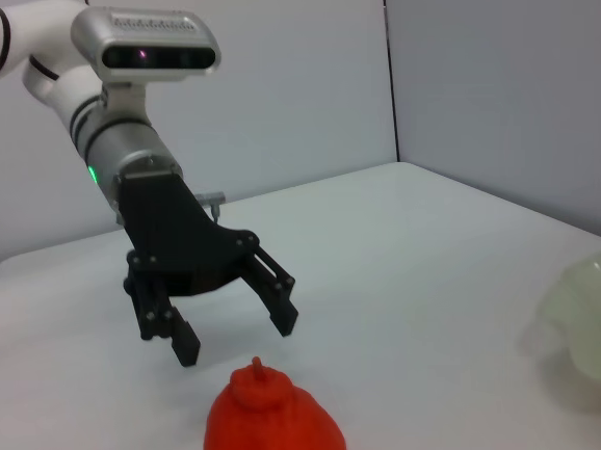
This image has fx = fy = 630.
which farther the surface at <28, 247> vs the orange at pixel <272, 434>: surface at <28, 247>
nearest pick (the surface at <152, 104>, the surface at <471, 404>): surface at <471, 404>
the surface at <432, 309> z-depth (mm): 548
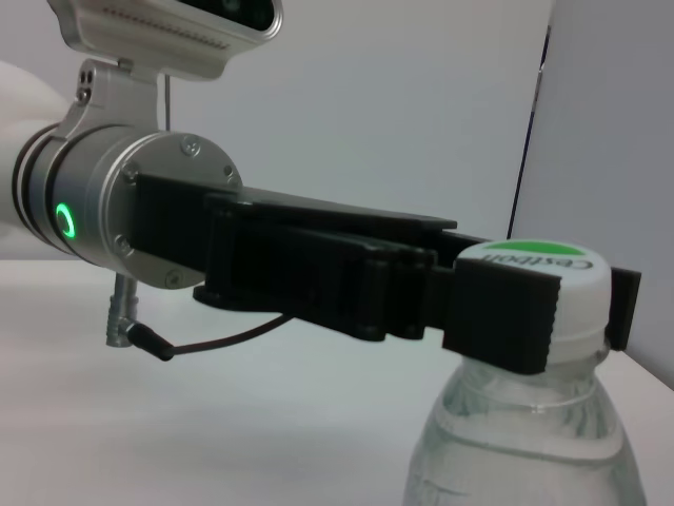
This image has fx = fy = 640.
which farther the surface at <82, 448> vs the surface at <601, 73>: surface at <601, 73>
nearest pick (the surface at <141, 25>, the surface at <297, 434>): surface at <141, 25>
the surface at <364, 112> z-depth (mm): 682
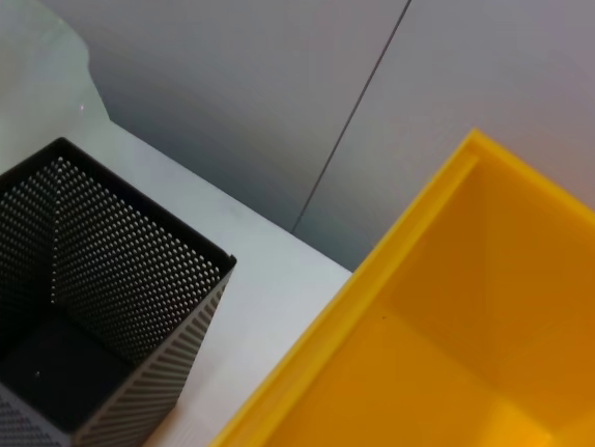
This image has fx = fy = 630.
which farther the surface at <128, 285> vs the surface at <239, 317>: surface at <239, 317>
nearest pick (the surface at <6, 441>, the surface at <108, 305>): surface at <6, 441>
the pen holder at pixel <66, 327> z-depth (mm): 278
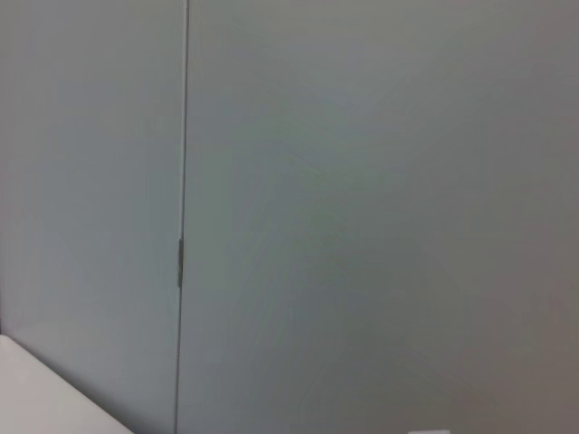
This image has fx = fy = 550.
which farther the grey wall at pixel <362, 218> vs the desk at pixel <45, 390>: desk
nearest pick (the surface at <3, 142>, the surface at <187, 326>): surface at <187, 326>
the surface at <6, 211> z-depth (mm): 740
